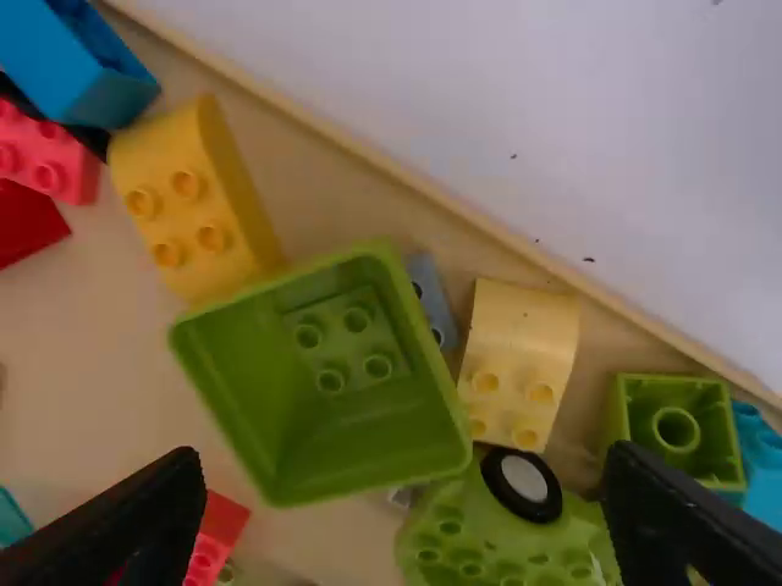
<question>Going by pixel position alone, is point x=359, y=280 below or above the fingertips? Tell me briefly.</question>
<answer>In the photo, point x=359, y=280 is above the fingertips.</answer>
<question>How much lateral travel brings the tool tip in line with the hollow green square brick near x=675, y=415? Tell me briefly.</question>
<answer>3 inches right or so.</answer>
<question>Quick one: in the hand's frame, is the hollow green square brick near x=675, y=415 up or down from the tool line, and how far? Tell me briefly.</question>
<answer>It's 1 inch down in the gripper's frame.</answer>
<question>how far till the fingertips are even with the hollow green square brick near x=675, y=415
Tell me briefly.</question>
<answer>Still 2 inches.</answer>
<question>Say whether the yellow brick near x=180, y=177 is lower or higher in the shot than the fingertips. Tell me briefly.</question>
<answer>The yellow brick near x=180, y=177 is higher in the shot.</answer>
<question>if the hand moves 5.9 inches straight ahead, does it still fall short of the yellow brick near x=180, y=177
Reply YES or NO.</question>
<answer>NO.</answer>
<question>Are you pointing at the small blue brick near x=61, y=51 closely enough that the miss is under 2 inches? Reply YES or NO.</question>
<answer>NO.</answer>
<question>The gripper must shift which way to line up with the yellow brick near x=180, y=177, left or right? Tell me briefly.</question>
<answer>Hmm, left.</answer>
